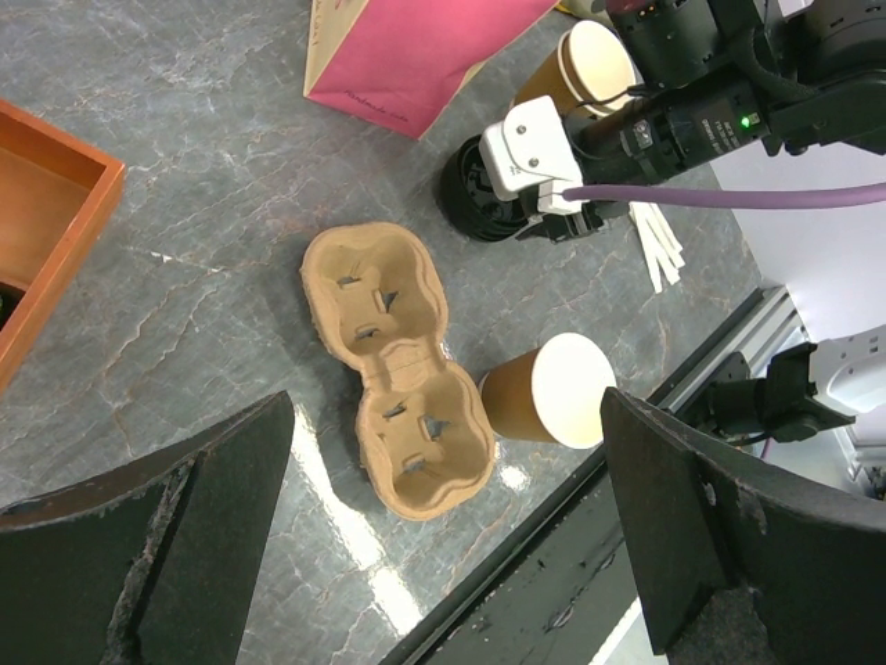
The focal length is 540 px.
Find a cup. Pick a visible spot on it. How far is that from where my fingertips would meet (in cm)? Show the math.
Where the fingertips would meet: at (444, 402), depth ≈ 14.9 cm
Cup: at (543, 395), depth ≈ 39.3 cm
Forward = object depth − fingertip depth = 39.3 − 14.9 = 24.4 cm
Right of the fingertips ≈ 6.9 cm
Down from the fingertips ≈ 2.5 cm
Distance = √(forward² + right² + down²) = √(24.4² + 6.9² + 2.5²) = 25.5 cm
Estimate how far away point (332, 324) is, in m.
0.367
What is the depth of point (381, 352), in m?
0.385
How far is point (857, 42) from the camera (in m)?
0.265
